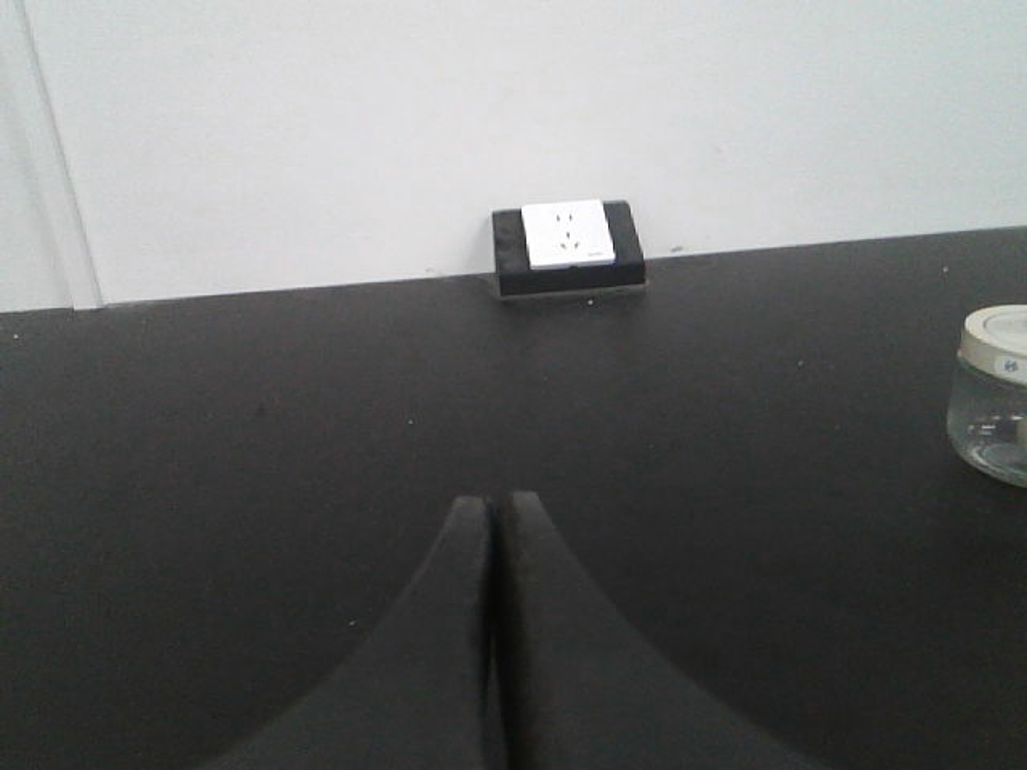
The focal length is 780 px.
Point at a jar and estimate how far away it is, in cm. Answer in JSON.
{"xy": [994, 397], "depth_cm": 41.1}
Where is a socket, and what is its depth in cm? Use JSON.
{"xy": [570, 244], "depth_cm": 78.4}
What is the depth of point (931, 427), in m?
0.490
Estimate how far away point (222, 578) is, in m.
0.395
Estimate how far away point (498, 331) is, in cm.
68.8
